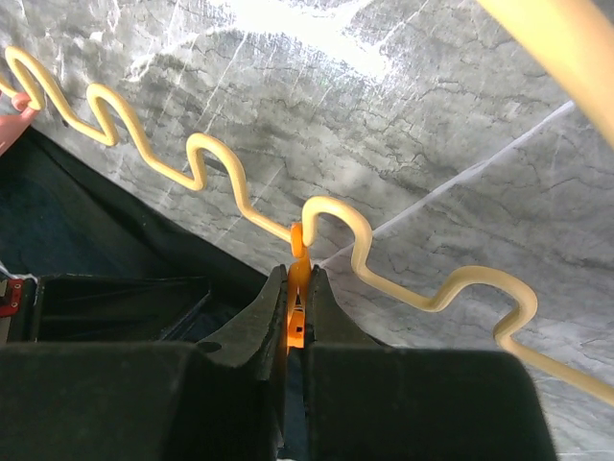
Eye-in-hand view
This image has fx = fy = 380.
Tell me how far into the scene the pink clip near <20, 100> sits, measured from the camera. Reply in plain English.
Somewhere near 192 millimeters.

Tell me how far into the scene the orange clip near <299, 273> sits, measured from the camera. Reply in plain English.
Somewhere near 133 millimeters.

If I wanted my jaws lined up with the pink clip near <20, 100>, how far would I slide sideways? Reply in plain English.
Should be 147 millimeters to the left.

